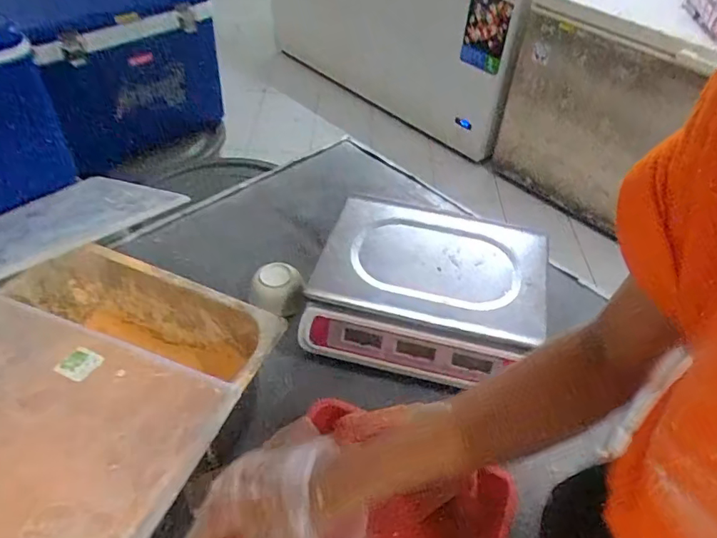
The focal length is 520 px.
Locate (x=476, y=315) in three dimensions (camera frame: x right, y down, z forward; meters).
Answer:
(0.162, 0.063, 0.694)

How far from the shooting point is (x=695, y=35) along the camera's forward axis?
1667mm

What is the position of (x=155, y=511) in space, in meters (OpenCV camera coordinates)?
(-0.178, 0.214, 0.469)

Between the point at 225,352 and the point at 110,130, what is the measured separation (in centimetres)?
89.3

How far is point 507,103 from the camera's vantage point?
1.98m

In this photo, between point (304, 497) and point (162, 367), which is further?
point (162, 367)

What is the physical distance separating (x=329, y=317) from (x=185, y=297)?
0.19 metres

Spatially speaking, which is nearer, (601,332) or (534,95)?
(601,332)

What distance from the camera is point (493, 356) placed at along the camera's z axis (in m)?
0.68

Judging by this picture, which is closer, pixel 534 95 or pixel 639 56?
pixel 639 56

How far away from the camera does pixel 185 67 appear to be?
165.2 cm

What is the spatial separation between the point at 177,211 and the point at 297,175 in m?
0.27

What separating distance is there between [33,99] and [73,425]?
2.631 ft

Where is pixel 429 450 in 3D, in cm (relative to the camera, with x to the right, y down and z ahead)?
(5.8, 14.8, 41.7)

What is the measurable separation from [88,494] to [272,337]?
226mm

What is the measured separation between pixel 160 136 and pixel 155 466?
129.5 cm

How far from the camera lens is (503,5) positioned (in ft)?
6.37

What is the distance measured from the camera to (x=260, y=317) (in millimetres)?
625

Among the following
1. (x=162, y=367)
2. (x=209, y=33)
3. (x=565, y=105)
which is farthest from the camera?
(x=565, y=105)

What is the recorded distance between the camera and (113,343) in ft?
1.94

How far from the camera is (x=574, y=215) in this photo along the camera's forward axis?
7.009 ft

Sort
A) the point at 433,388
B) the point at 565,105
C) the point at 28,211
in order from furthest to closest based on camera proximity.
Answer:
the point at 565,105
the point at 28,211
the point at 433,388

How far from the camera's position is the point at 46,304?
694 mm
